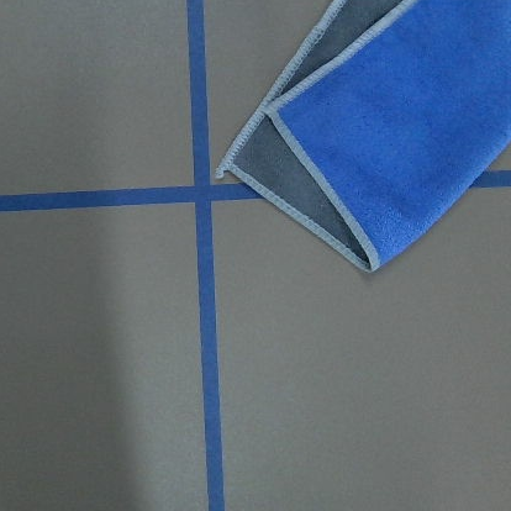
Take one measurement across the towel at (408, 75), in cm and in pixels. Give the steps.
Physical size ≈ 13.1 cm
Edge pixels: (325, 16), (506, 144)
Size in pixels = √((506 − 325)² + (144 − 16)²) = 222 px
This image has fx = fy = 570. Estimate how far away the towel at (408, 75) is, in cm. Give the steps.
Distance = focal length × physical size ÷ size in pixels = 570 × 13.1 ÷ 222 = 33.6 cm
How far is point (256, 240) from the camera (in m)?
0.356
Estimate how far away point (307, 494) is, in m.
0.359
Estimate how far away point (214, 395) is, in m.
0.358
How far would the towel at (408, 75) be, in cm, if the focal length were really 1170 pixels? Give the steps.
Distance = focal length × physical size ÷ size in pixels = 1170 × 13.1 ÷ 222 = 69.0 cm
